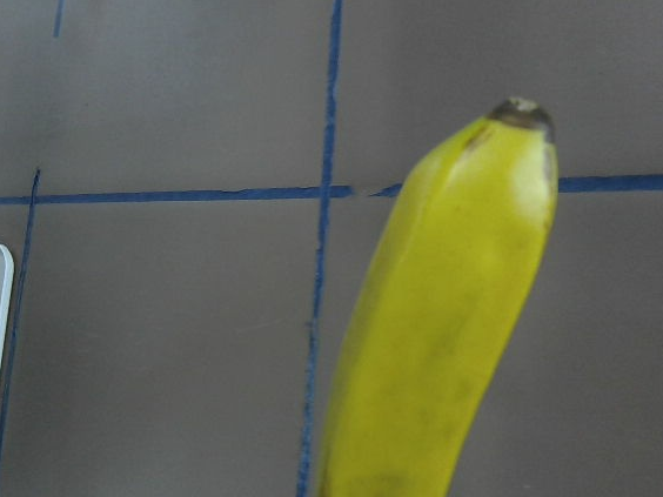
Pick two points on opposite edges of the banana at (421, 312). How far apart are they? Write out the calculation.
Real span ≈ 3.3 cm
Edge pixels: (362, 289), (504, 345)
Span in the image = sqrt((504 - 362)^2 + (345 - 289)^2) = 153 px
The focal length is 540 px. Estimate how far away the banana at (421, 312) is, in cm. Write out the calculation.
Distance = focal length * real span / span in the image = 540 * 3.3 / 153 = 11.6 cm
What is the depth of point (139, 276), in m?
0.547
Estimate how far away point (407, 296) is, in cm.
11.1
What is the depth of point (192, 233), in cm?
52.0
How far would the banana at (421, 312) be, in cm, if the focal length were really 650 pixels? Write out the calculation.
Distance = focal length * real span / span in the image = 650 * 3.3 / 153 = 14.0 cm
